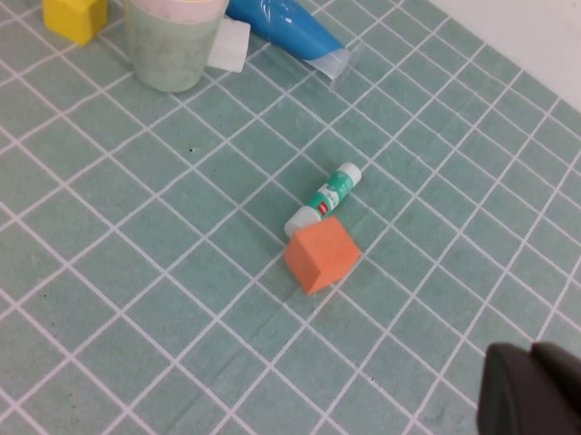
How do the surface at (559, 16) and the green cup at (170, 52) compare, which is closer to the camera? the green cup at (170, 52)
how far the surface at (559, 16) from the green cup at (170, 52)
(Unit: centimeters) around 40.1 centimeters
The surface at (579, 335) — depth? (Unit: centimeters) around 48.5 centimeters
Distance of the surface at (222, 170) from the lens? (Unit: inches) around 18.4 inches
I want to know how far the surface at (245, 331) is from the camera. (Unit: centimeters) around 40.3 centimeters
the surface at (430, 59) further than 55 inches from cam no
